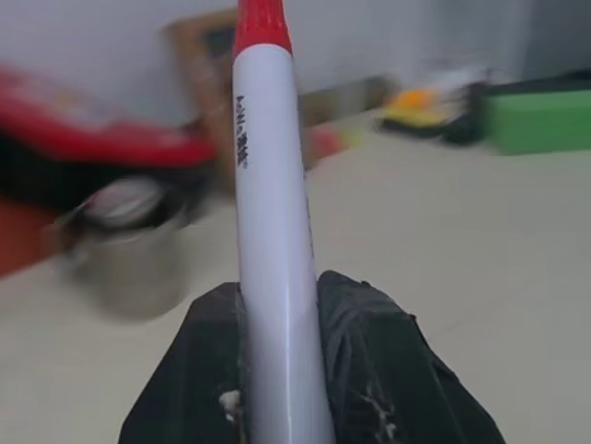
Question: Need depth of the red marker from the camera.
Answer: Around 0.096 m.

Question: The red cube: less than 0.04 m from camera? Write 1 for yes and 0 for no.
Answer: There isn't a red cube in this view.

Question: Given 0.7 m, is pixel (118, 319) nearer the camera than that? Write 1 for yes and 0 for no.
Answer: 1

